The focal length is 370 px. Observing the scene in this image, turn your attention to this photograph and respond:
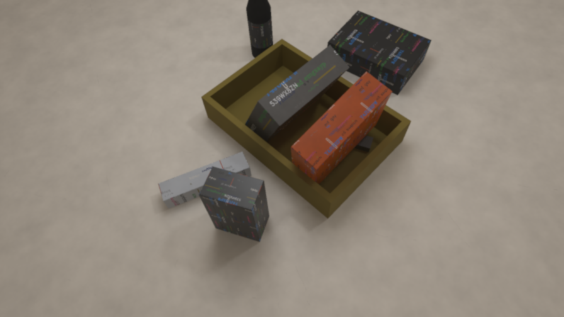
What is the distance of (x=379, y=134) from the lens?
84.3 centimetres

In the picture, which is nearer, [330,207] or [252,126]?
[330,207]

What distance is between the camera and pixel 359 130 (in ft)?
2.235

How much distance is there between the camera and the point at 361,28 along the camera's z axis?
0.940 meters

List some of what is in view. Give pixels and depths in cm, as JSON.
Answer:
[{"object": "block", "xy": [364, 144], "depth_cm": 81.0}, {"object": "box", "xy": [340, 128], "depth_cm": 63.9}]

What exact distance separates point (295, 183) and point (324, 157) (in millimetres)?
137

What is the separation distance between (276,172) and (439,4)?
0.743m

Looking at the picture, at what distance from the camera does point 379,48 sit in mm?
900

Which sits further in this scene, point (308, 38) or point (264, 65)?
point (308, 38)

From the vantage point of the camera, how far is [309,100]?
717 mm

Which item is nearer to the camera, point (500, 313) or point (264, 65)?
point (500, 313)

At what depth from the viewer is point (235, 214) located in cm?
63.1

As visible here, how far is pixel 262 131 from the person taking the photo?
762mm

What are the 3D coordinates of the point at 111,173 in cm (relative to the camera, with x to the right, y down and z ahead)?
(-37.9, 3.3, 81.3)

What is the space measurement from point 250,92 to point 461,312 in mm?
650

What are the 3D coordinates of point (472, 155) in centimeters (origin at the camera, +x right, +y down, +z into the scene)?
(42.0, -0.8, 80.9)

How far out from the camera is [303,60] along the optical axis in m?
0.886

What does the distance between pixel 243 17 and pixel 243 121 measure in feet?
1.272
